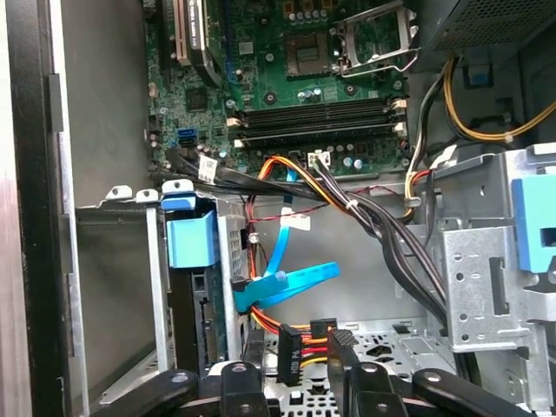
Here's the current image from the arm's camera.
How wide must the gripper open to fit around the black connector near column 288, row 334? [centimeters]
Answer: 1.0cm
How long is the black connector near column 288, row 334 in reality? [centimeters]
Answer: 2.6cm
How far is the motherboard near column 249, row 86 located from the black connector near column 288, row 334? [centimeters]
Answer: 25.0cm
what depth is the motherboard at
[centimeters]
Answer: 33.1cm
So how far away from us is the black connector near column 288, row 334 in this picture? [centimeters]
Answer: 15.8cm
